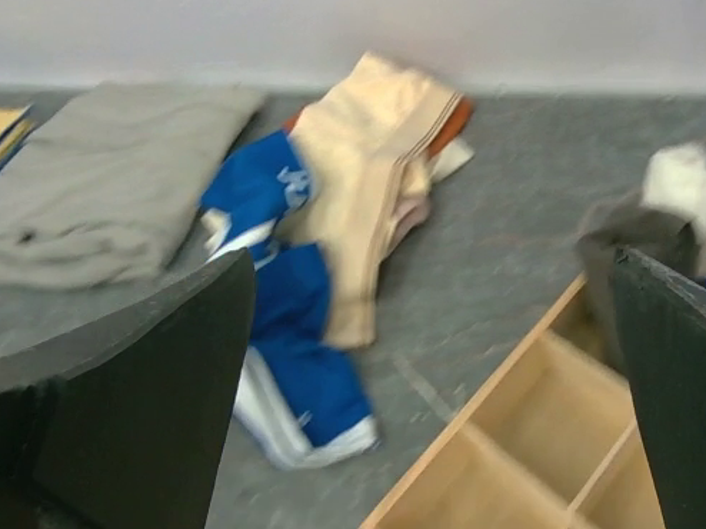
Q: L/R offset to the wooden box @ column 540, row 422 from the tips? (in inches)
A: From here, 2.7 in right.
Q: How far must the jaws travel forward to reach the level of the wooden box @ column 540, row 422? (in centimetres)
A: The wooden box @ column 540, row 422 is 5.4 cm ahead.
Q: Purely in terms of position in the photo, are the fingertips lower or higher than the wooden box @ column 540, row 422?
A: The fingertips are higher in the photo.
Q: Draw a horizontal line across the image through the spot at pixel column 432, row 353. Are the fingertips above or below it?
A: In the image, the fingertips are above the spot at pixel column 432, row 353.
